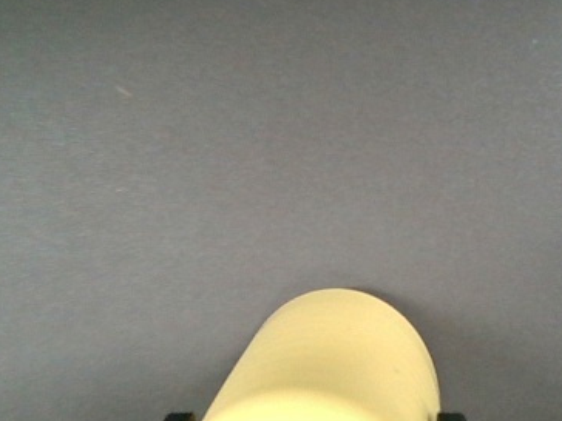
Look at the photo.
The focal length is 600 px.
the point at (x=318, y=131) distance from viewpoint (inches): 8
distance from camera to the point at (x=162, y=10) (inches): 9
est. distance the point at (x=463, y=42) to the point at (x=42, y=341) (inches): 7
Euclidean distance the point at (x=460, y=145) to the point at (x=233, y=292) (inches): 4
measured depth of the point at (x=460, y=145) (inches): 8
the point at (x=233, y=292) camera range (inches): 9
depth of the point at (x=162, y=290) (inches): 9
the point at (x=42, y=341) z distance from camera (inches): 9
